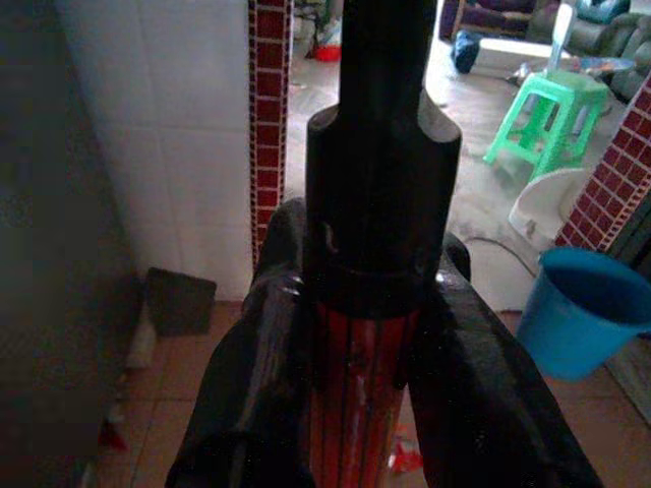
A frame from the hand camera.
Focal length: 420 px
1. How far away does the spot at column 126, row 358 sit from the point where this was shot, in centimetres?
86.5 cm, roughly.
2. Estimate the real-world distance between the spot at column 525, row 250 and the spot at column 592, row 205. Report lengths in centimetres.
I get 29.7 cm.
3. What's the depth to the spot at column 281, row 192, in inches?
It's about 35.1 in away.
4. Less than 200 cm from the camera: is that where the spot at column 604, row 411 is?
yes
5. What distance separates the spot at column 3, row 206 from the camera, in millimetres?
That's 509 mm.
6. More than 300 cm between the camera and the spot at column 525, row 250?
no
